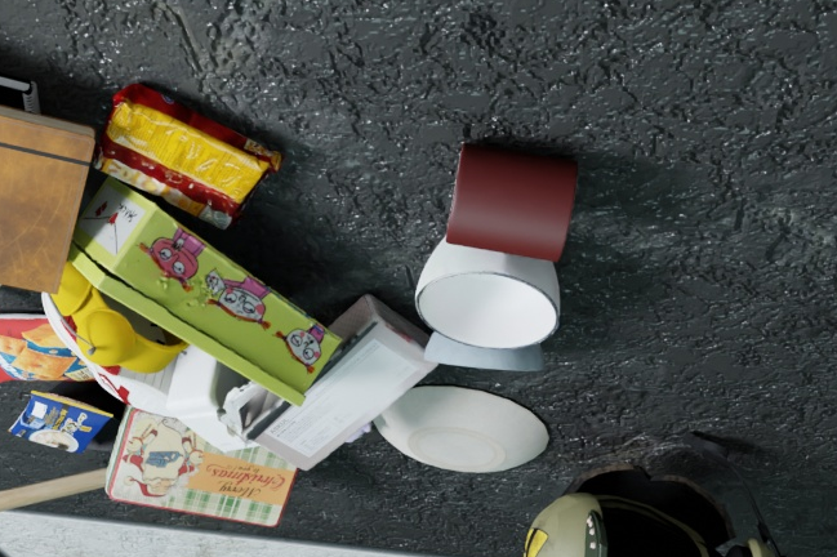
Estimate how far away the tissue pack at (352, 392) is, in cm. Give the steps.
Endpoints: (266, 449), (409, 321)
Actual size ~ 18.1 cm
Size in the image = sqrt((409 - 266)**2 + (449 - 321)**2) = 192 px
Focal length ~ 1180 px
Depth = focal length * actual size / size in the image = 1180 * 18.1 / 192 = 111.2 cm
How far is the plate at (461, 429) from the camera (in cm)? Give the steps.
Endpoints: (375, 419), (547, 446)
Actual size ~ 18.6 cm
Size in the image = sqrt((547 - 375)**2 + (446 - 419)**2) = 174 px
Depth = focal length * actual size / size in the image = 1180 * 18.6 / 174 = 126.1 cm
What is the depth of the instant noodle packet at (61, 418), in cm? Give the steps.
Endpoints: (9, 431), (113, 416)
Actual size ~ 11.5 cm
Size in the image = sqrt((113 - 9)**2 + (431 - 416)**2) = 105 px
Depth = focal length * actual size / size in the image = 1180 * 11.5 / 105 = 129.2 cm
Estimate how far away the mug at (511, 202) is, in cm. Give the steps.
Endpoints: (453, 190), (572, 211)
Actual size ~ 8.8 cm
Size in the image = sqrt((572 - 453)**2 + (211 - 190)**2) = 121 px
Depth = focal length * actual size / size in the image = 1180 * 8.8 / 121 = 85.8 cm
